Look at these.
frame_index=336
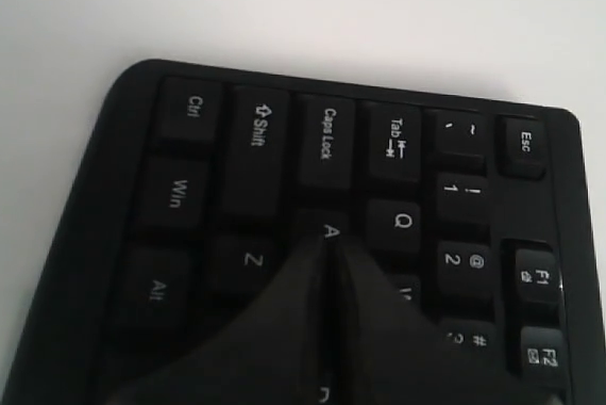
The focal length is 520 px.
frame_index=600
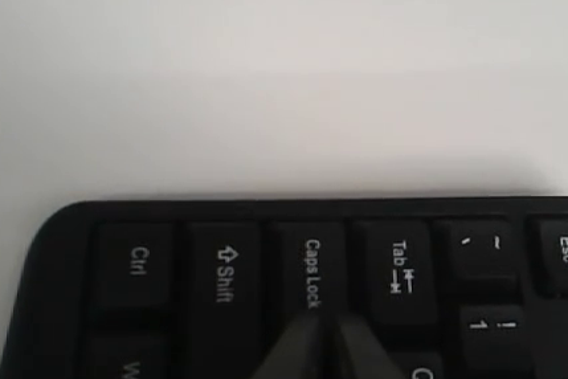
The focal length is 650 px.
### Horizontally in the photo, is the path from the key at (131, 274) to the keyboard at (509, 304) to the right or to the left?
right

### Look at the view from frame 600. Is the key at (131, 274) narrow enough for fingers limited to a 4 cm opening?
Yes

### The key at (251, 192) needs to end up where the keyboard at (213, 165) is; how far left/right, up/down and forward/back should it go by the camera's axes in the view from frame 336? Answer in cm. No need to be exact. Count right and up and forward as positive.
-1, +1, +0

